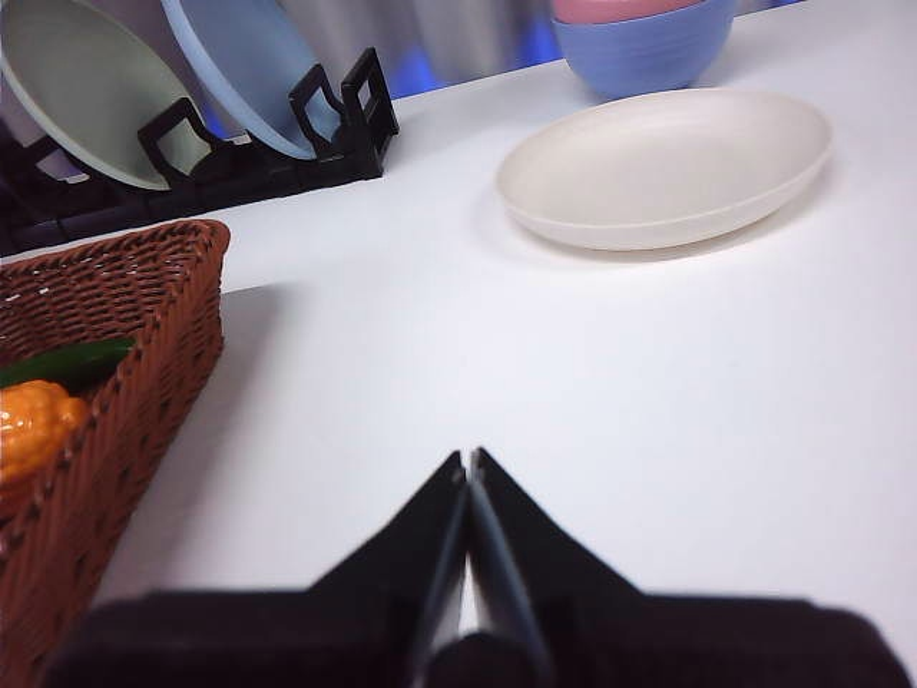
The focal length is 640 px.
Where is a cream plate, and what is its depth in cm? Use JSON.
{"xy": [665, 166], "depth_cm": 43.8}
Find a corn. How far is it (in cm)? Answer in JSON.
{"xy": [33, 422], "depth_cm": 26.5}
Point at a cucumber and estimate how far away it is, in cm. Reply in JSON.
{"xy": [65, 361], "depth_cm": 34.0}
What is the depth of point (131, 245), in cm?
38.2
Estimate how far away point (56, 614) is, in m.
0.23
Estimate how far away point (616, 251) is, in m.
0.38
